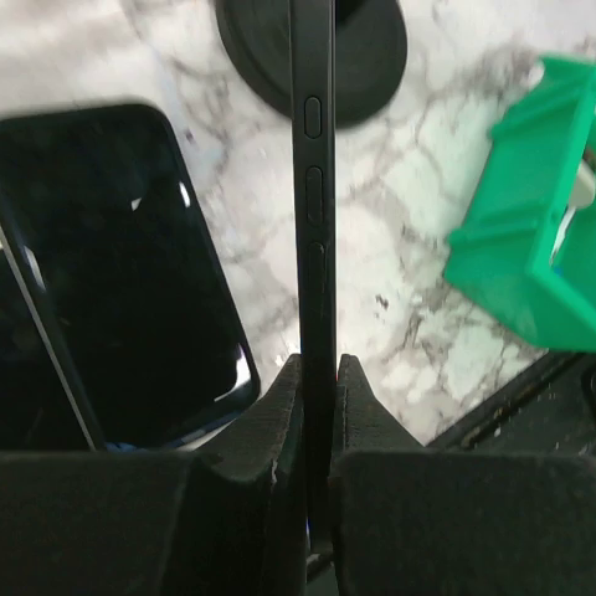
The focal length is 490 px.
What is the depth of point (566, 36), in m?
0.40
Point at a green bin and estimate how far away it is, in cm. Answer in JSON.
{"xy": [503, 229], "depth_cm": 26.6}
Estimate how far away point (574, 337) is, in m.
0.29
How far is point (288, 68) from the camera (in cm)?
25.0
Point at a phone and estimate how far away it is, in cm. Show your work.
Position in the image: (92, 201)
Opposite edges: (31, 304), (211, 241)
Size in the image = √((211 − 31)² + (304 − 241)²) = 191 px
Real size ≈ 7.7 cm
Distance from the camera = focal length × real size ÷ size in the image = 490 × 7.7 ÷ 191 = 19.8 cm
